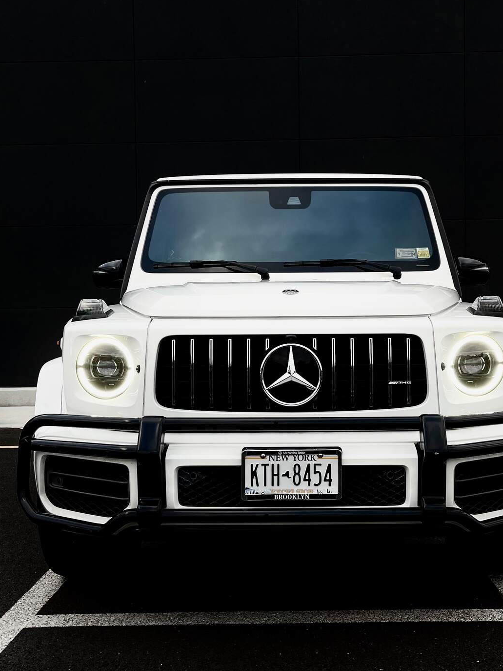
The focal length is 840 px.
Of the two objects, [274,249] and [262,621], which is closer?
[262,621]

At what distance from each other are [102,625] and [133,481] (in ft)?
2.49

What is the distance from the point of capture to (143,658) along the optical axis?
3155 millimetres

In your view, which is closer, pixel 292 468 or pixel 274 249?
pixel 292 468

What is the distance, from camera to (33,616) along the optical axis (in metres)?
3.63

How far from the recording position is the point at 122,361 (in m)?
3.35

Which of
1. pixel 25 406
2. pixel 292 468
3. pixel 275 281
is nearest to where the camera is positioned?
pixel 292 468

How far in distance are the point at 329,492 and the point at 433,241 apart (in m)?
1.97

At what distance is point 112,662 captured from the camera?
3117mm

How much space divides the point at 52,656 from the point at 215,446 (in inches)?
39.8

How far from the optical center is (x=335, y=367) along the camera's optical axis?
10.7 feet

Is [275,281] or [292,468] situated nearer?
[292,468]

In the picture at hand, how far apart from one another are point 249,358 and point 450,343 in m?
0.80

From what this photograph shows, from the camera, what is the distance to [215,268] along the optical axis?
173 inches

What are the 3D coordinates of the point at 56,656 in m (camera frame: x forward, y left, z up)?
(3.19, 0.74, -1.22)

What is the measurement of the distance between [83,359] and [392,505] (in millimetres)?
1351

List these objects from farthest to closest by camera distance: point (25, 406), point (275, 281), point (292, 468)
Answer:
point (25, 406) > point (275, 281) > point (292, 468)

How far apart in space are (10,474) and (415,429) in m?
4.58

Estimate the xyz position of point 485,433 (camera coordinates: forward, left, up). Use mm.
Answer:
(3223, -912, -383)

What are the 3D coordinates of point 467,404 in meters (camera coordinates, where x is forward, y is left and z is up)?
(3.26, -0.85, -0.27)

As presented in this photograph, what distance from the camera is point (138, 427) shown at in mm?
3237

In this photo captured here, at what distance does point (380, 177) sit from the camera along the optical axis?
474 centimetres

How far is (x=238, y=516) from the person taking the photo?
3094mm
